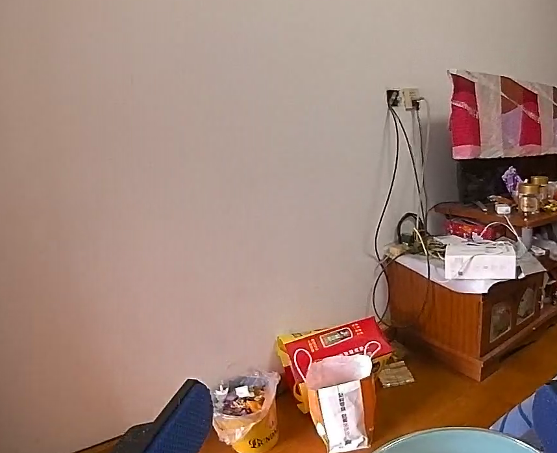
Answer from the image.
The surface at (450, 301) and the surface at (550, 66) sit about 187cm from each other.
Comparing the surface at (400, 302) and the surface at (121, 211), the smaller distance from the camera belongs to the surface at (121, 211).
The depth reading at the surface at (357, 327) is 133cm.
